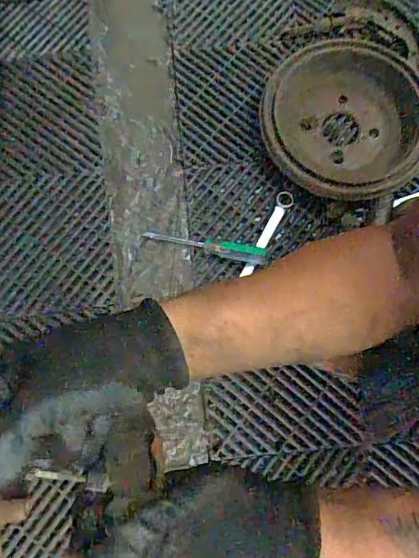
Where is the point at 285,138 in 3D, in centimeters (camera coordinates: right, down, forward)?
(11.1, -20.7, 66.5)

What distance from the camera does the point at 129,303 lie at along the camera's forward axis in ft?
2.158

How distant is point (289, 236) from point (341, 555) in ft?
1.430

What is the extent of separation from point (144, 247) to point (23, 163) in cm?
22.1

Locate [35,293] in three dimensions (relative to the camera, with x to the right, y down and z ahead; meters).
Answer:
(-0.244, 0.019, 0.651)

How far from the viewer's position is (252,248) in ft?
2.153

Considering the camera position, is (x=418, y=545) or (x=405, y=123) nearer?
(x=418, y=545)

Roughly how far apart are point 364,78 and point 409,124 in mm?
96

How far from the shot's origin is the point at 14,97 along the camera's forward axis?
689mm

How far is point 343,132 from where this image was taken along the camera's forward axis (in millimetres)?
674

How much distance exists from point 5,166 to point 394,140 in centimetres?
57.5

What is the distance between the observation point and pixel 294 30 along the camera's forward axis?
69.8 centimetres

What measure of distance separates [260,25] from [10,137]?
0.422 meters

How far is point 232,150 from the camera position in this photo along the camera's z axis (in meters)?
0.680

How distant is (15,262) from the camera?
2.155ft

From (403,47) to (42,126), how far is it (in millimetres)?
550

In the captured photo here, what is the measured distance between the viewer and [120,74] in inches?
27.62

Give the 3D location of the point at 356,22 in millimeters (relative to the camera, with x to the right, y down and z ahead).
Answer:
(223, -390, 677)

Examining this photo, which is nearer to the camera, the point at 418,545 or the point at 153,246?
the point at 418,545

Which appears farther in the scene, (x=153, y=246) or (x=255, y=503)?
(x=153, y=246)

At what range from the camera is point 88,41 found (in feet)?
2.321
